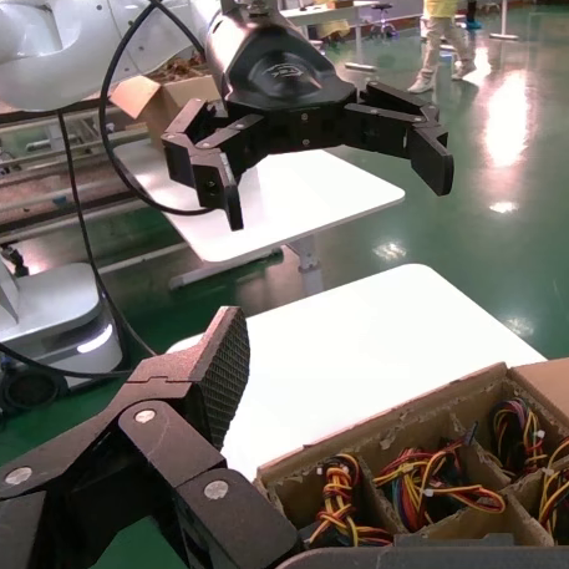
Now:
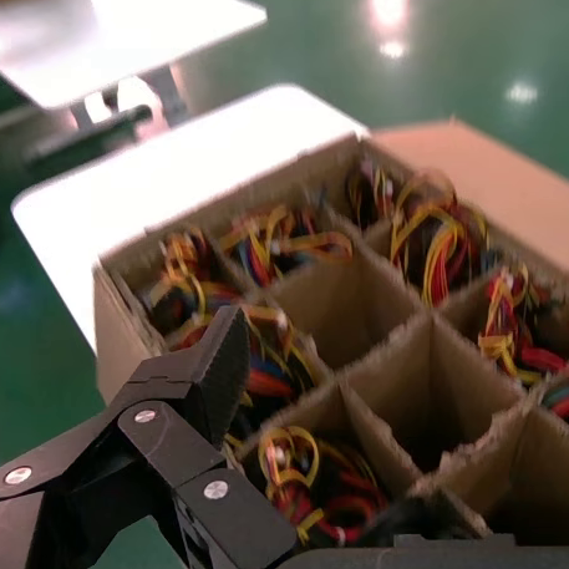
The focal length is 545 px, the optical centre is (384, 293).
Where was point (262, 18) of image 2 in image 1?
[400, 196]
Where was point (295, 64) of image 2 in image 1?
[416, 227]
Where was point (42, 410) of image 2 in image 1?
[137, 534]
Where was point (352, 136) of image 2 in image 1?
[501, 367]
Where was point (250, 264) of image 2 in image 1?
[401, 502]
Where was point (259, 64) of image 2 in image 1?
[384, 220]
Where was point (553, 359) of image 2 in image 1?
out of view
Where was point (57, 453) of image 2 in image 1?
on the gripper
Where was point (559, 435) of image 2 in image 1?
out of view
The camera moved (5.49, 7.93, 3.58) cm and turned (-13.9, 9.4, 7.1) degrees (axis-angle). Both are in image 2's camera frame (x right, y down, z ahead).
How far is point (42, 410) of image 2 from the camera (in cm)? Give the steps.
Same point in image 1: (137, 534)
Lens distortion: small
With the camera's turn undone = (137, 534) rotated by (13.9, -9.4, -7.1) degrees = (71, 435)
Parallax in x = 71 - 42 = 29 px
Pixels from centre = 71 - 384 = -313 px
Depth = (focal length * move right - pixels from centre * move ahead) / parallax = (545 * 5.49 - (-313) * 3.58) / 29 = (2992.05 - (-1120.54)) / 29 = 4112.59 / 29 = 141.8 cm
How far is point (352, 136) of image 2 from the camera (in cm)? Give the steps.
Same point in image 1: (501, 367)
Lens distortion: small
With the camera's turn undone = (501, 367) rotated by (13.9, -9.4, -7.1) degrees = (409, 225)
Parallax in y = 225 - 136 = 89 px
Pixels from centre = 225 - 293 = -68 px
Depth = (focal length * move down - pixels from centre * move ahead) / parallax = (545 * 7.93 - (-68) * 3.58) / 89 = (4321.85 - (-243.44)) / 89 = 4565.29 / 89 = 51.3 cm
